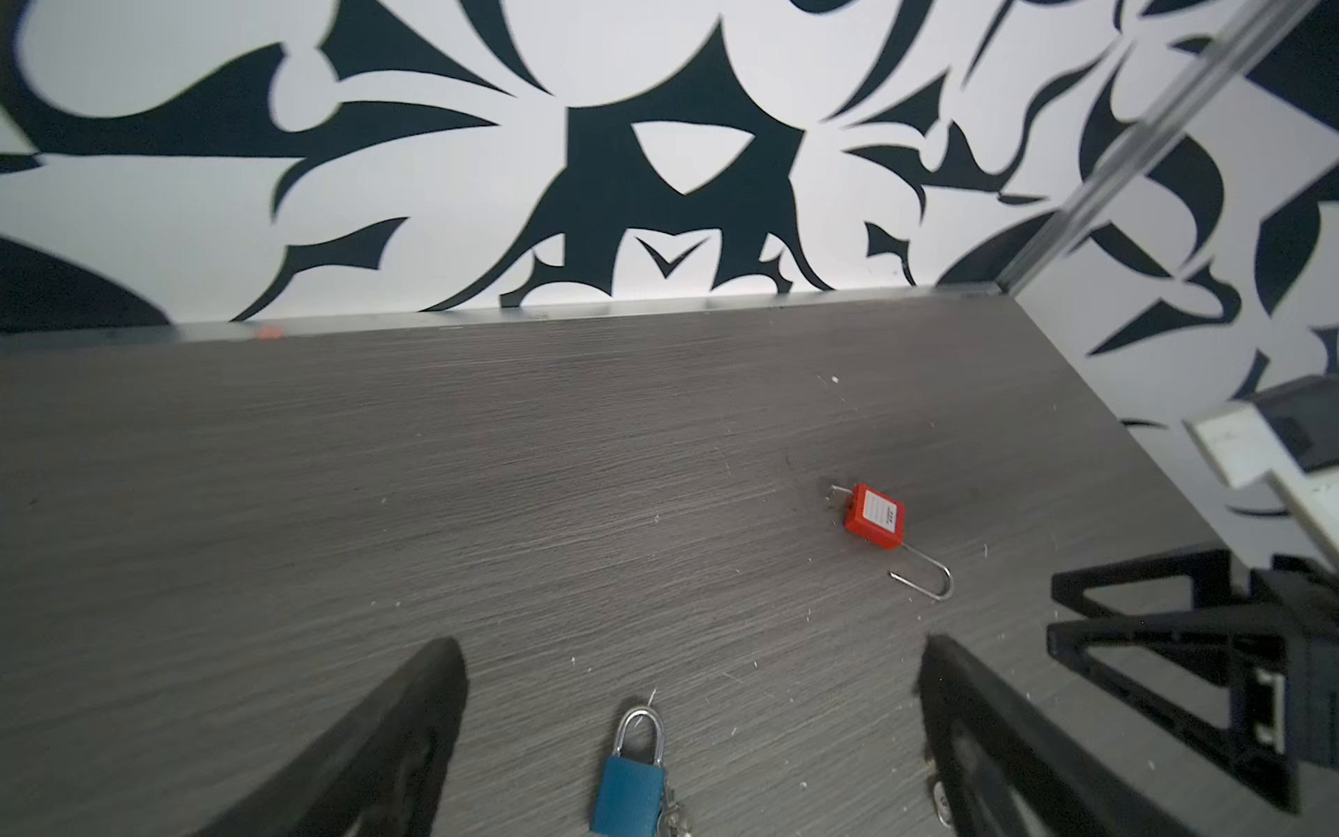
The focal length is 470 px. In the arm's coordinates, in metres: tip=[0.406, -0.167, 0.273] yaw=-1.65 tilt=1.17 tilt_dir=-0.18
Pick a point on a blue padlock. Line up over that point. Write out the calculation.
Blue padlock: pixel (634, 782)
Spot straight below the gripper: (590, 769)
Offset right in the picture ≈ 0.027 m
Offset up in the picture ≈ -0.007 m
Picture right, in the arm's axes = (cos(yaw), sin(yaw)) = (cos(-1.65), sin(-1.65)) = (-0.079, -0.997)
Picture up, in the arm's axes = (-sin(yaw), cos(yaw)) = (0.997, -0.079)
Move = offset right × picture right + offset up × picture up = 0.027 × (-0.079, -0.997) + (-0.007) × (0.997, -0.079) = (-0.009, -0.026) m
Target = tip + move = (0.406, -0.167) + (-0.009, -0.026) = (0.397, -0.193) m
Distance to move = √((-0.009)² + (-0.026)²) = 0.028 m
Lined up to begin with (within 0.02 m)? 0.028 ≥ 0.02, so no
